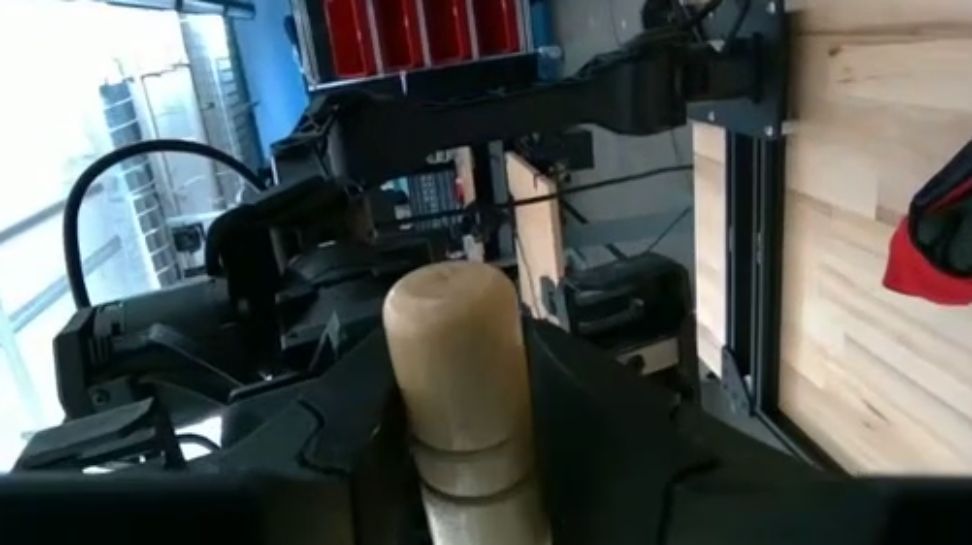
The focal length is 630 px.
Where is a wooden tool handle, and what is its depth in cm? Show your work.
Pixel: (451, 307)
Opposite edges: (414, 437), (530, 420)
Span in pixels = sqrt((530 - 414)^2 + (437 - 420)^2) = 117 px
Real span ≈ 1.6 cm
Depth = focal length * real span / span in pixels = 630 * 1.6 / 117 = 8.6 cm
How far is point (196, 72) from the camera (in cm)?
476.7
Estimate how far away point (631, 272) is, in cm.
18.6
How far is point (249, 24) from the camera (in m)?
4.95
